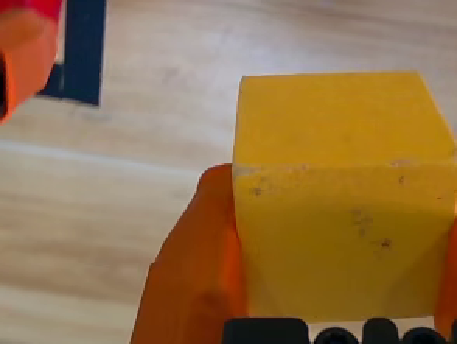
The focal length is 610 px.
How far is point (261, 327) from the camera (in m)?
0.083
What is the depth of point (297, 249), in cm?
12.7
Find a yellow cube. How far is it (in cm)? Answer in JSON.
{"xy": [347, 170], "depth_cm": 11.7}
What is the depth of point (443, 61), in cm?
30.8
